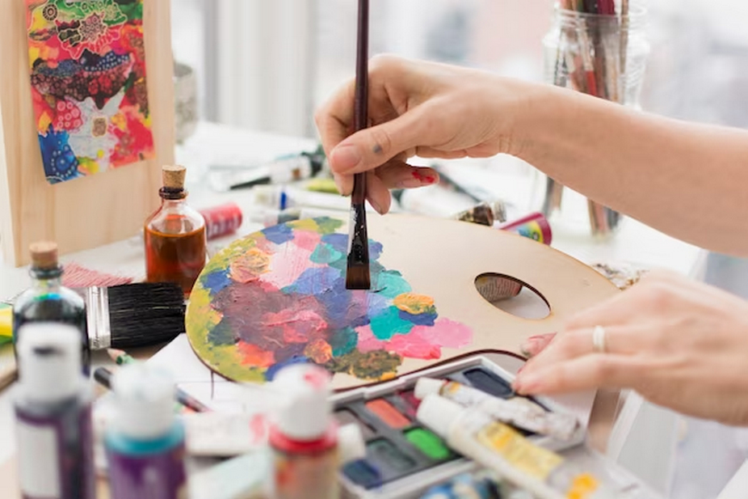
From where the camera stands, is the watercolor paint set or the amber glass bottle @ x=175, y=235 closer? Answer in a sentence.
Comparing the watercolor paint set and the amber glass bottle @ x=175, y=235, the smaller distance from the camera belongs to the watercolor paint set.
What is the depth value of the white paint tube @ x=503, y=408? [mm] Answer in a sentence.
Seen from the camera, the white paint tube @ x=503, y=408 lies at a depth of 851 millimeters.
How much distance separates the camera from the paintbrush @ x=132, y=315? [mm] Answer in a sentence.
The distance between the lens and the paintbrush @ x=132, y=315 is 986 millimeters.
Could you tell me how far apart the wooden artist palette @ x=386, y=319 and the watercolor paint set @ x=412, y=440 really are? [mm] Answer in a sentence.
A straight line from the wooden artist palette @ x=386, y=319 to the watercolor paint set @ x=412, y=440 would be 153 millimeters long.
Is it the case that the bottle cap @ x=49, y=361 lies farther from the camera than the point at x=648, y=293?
No
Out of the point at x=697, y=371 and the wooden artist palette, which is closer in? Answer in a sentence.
The nearer to the camera, of the point at x=697, y=371 and the wooden artist palette, is the point at x=697, y=371.
